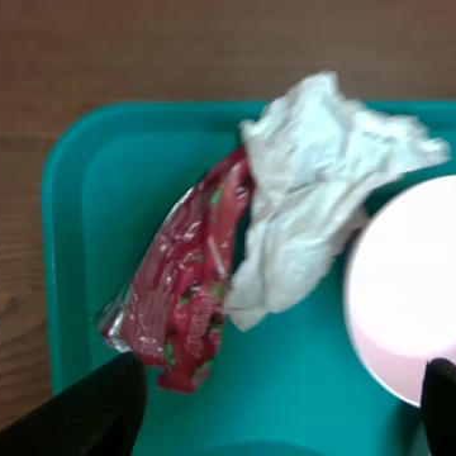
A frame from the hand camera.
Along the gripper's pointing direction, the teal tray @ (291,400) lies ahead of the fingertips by 10.7 centimeters.
